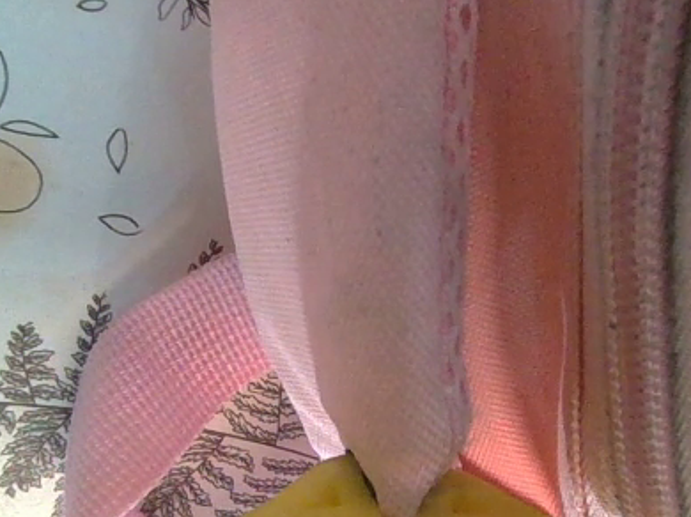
the pink strap located at (147, 393) offset left or right = 4.1 centimeters to the left
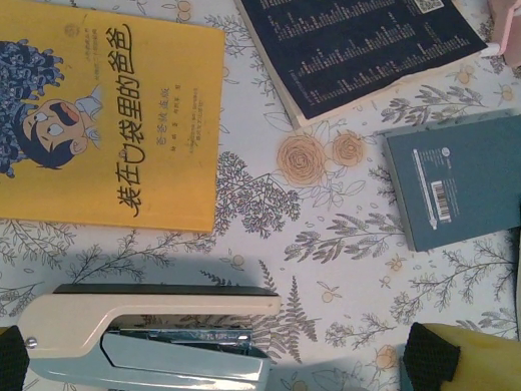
the yellow book located at (54, 110) offset left or right = 10.1 centimeters to the left
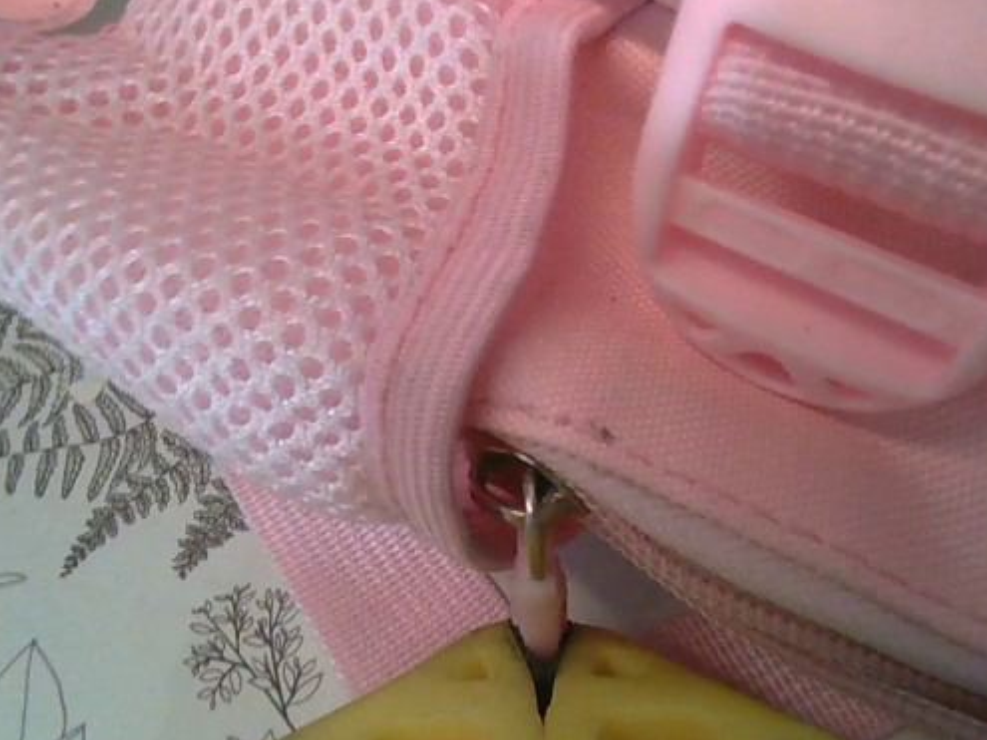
the pink buckle offset left or right = 2.4 centimeters to the right
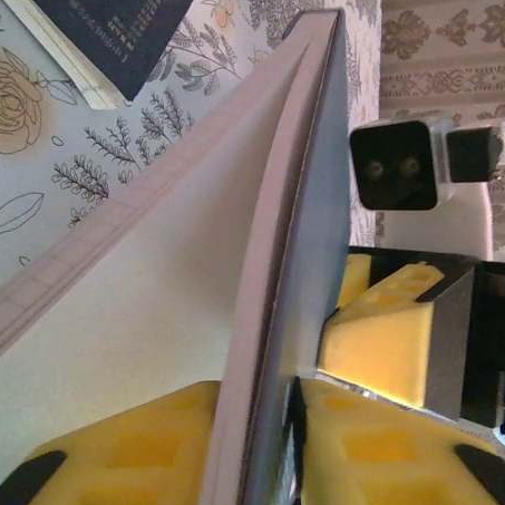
the book located at (280, 253) offset left or right = 0.4 centimeters to the right
